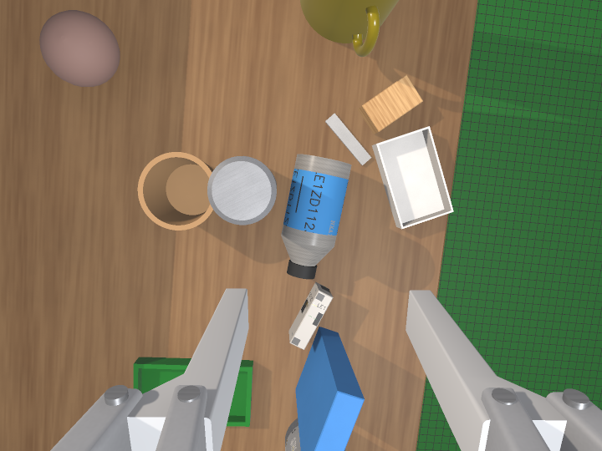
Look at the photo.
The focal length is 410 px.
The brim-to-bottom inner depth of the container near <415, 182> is 1.9 centimeters.
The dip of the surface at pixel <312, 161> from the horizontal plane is 29°.
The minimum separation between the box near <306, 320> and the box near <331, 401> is 1.1 centimeters.
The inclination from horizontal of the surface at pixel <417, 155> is 0°.
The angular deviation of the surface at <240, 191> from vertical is 90°.
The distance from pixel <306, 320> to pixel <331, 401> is 10.8 centimeters.
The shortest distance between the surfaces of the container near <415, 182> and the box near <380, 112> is 1.1 centimeters.
